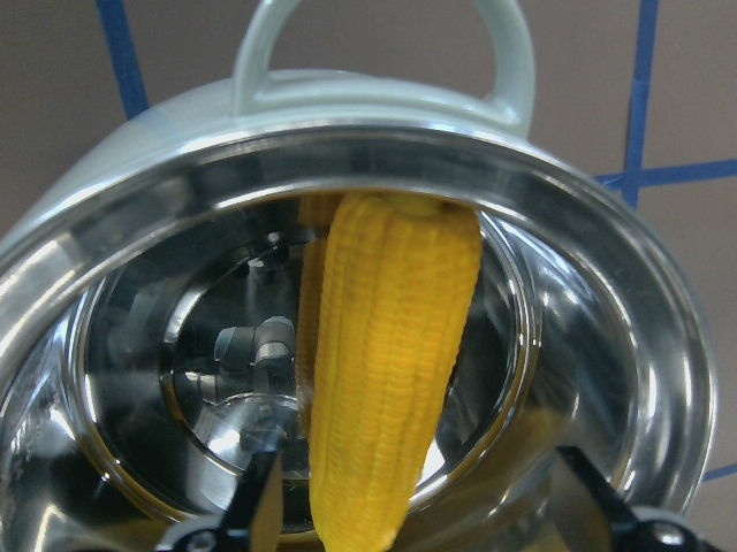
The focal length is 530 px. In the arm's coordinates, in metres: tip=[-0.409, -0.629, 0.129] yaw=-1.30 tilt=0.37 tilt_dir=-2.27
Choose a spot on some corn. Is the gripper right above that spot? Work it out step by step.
Corn: pixel (403, 255)
Spot straight below the gripper: (387, 405)
Offset right in the picture ≈ 0.005 m
Offset up in the picture ≈ 0.058 m
Picture right, in the arm's axes = (cos(yaw), sin(yaw)) = (cos(-1.30), sin(-1.30)) = (0.267, -0.964)
Picture up, in the arm's axes = (-sin(yaw), cos(yaw)) = (0.964, 0.267)
Move = offset right × picture right + offset up × picture up = 0.005 × (0.267, -0.964) + 0.058 × (0.964, 0.267) = (0.057, 0.011) m
New position = tip + move = (-0.409, -0.629) + (0.057, 0.011) = (-0.352, -0.618) m
Length of the move = √(0.057² + 0.011²) = 0.058 m
Lined up (within 0.02 m)? 0.058 ≥ 0.02, so no
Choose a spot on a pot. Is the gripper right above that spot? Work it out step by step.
Pot: pixel (121, 259)
Spot straight below the gripper: (387, 405)
Offset right in the picture ≈ -0.067 m
Offset up in the picture ≈ 0.075 m
Picture right, in the arm's axes = (cos(yaw), sin(yaw)) = (cos(-1.30), sin(-1.30)) = (0.267, -0.964)
Picture up, in the arm's axes = (-sin(yaw), cos(yaw)) = (0.964, 0.267)
Move = offset right × picture right + offset up × picture up = -0.067 × (0.267, -0.964) + 0.075 × (0.964, 0.267) = (0.054, 0.085) m
New position = tip + move = (-0.409, -0.629) + (0.054, 0.085) = (-0.355, -0.544) m
Length of the move = √(0.054² + 0.085²) = 0.101 m
Lined up (within 0.02 m)? 0.101 ≥ 0.02, so no
